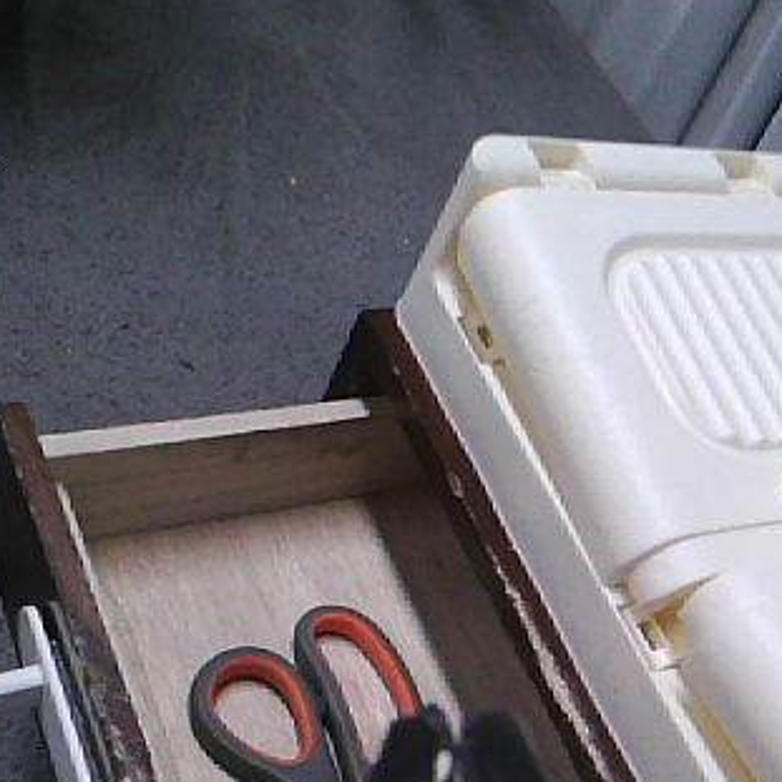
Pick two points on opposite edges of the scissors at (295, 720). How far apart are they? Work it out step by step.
True size ≈ 7.3 cm
Opposite edges: (244, 780), (378, 626)
Apparent size = sqrt((378 - 244)^2 + (780 - 626)^2) = 204 px
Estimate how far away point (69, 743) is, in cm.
33.6
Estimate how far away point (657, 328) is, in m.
0.383
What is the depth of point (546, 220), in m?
0.392
